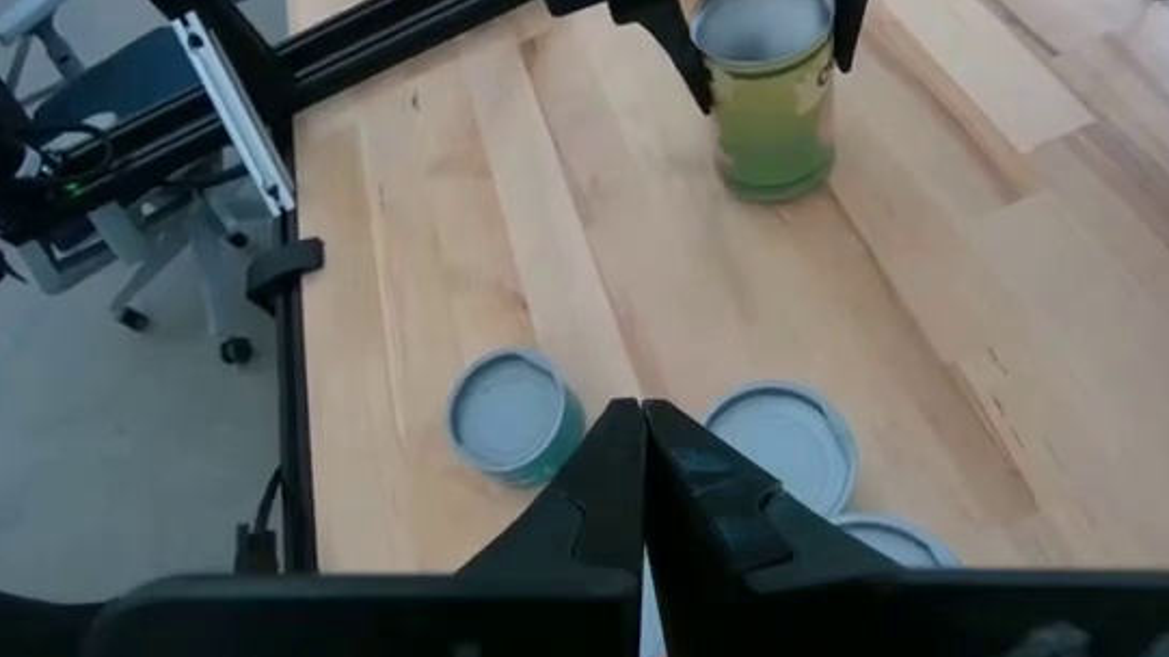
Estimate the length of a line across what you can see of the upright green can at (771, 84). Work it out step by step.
Physical span ≈ 5.6 cm
Endpoints: (713, 97), (832, 72)
Span in the image = √((832 − 713)² + (97 − 72)²) = 122 px
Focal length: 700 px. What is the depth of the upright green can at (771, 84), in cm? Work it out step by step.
Distance = focal length × physical span / span in the image = 700 × 5.6 / 122 = 32.1 cm
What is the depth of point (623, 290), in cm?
40.0
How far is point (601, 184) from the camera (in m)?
0.444
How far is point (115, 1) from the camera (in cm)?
269.8
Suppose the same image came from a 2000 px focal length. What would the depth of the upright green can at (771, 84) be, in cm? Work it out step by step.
Distance = focal length × physical span / span in the image = 2000 × 5.6 / 122 = 91.8 cm
